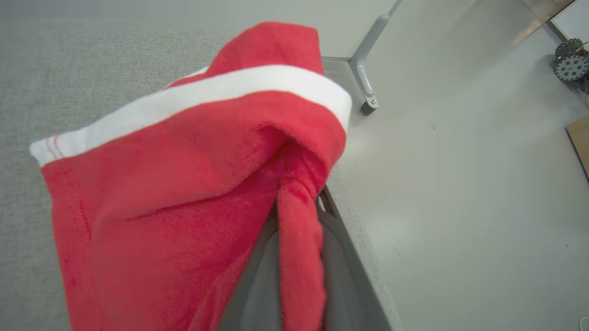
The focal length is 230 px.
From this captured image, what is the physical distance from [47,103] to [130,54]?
0.07 metres

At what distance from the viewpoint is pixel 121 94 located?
6.67 inches

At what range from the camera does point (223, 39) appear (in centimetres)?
23.3

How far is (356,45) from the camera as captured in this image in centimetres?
71.6

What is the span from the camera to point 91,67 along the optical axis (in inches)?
6.72

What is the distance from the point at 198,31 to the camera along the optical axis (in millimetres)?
228

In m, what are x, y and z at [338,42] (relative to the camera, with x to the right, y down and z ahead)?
(0.132, -0.368, 0.680)

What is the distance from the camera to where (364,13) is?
60.5 cm

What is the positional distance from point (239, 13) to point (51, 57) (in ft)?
1.47

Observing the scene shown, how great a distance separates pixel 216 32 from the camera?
0.773 ft

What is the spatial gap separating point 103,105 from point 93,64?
4.2 cm

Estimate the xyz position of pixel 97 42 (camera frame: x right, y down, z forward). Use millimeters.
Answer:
(-166, -103, 183)

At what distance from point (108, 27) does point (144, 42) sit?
1.33 inches

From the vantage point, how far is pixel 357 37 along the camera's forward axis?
0.69m

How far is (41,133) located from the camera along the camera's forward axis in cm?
14.2

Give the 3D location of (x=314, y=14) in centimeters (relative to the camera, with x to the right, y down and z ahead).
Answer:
(5.0, -38.8, 58.4)

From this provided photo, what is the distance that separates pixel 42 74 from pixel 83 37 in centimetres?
4.9

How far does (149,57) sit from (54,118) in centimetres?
8.6
